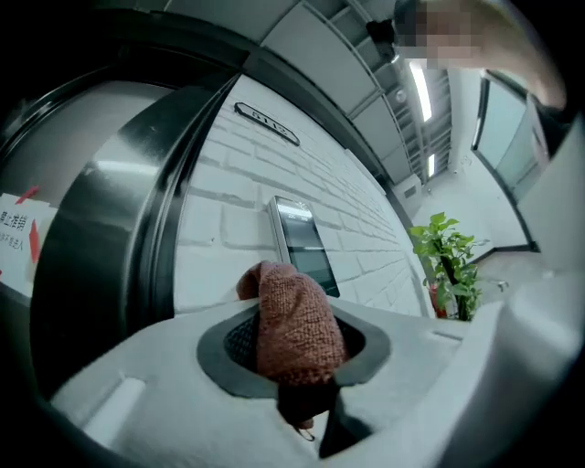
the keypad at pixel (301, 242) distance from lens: 0.6 ft
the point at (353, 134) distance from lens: 6.4 ft
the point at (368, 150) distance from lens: 7.5 ft
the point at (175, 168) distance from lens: 0.4 ft
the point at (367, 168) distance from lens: 9.3 ft
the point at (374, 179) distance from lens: 7.0 ft
